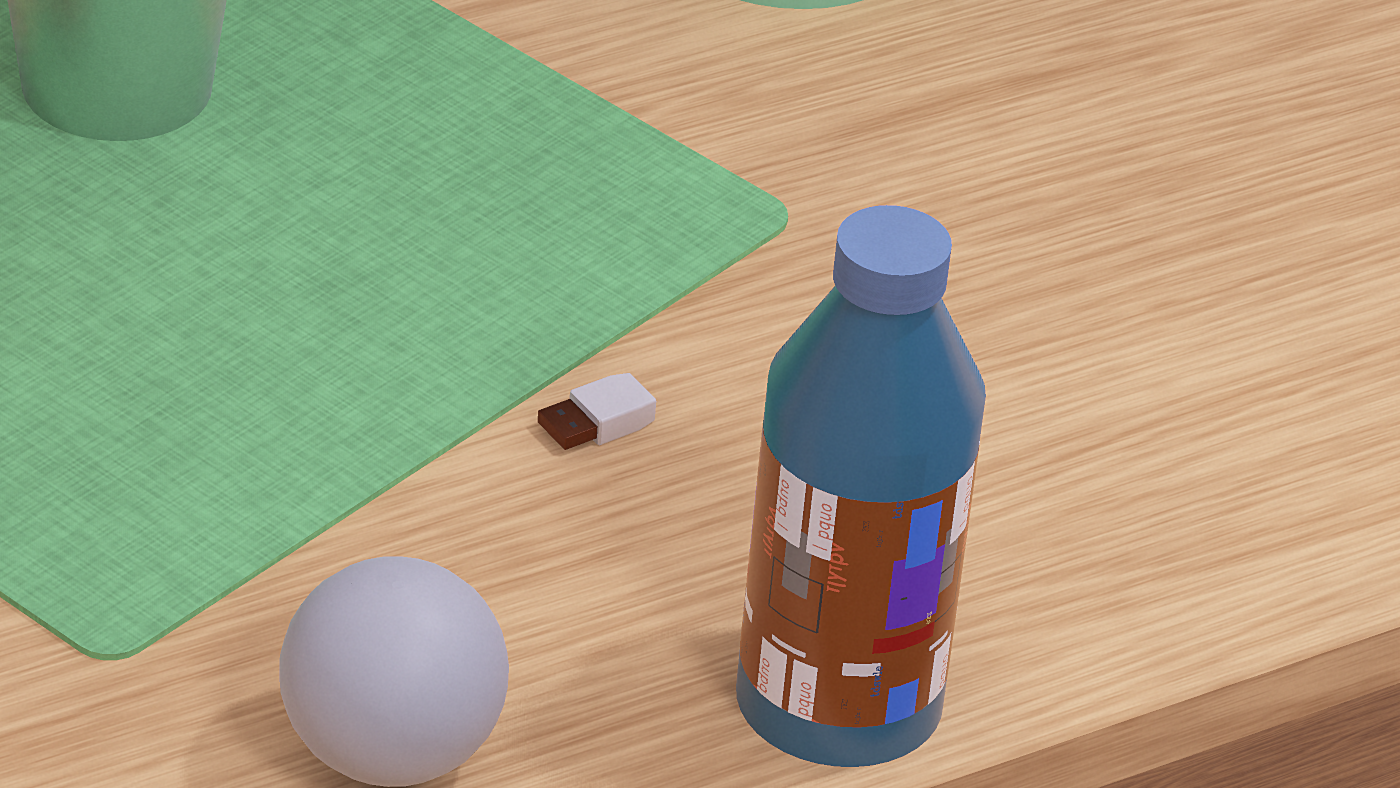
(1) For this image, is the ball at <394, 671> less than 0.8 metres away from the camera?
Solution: No
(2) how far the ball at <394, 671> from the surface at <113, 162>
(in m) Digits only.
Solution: 0.30
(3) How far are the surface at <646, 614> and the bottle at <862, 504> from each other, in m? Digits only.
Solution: 0.12
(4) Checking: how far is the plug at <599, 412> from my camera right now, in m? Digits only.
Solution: 1.52
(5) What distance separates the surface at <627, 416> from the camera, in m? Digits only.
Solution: 1.53
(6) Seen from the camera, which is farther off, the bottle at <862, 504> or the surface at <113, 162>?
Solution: surface at <113, 162>
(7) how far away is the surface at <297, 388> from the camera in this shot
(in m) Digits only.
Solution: 1.53
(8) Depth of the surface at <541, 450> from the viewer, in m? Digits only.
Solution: 1.52
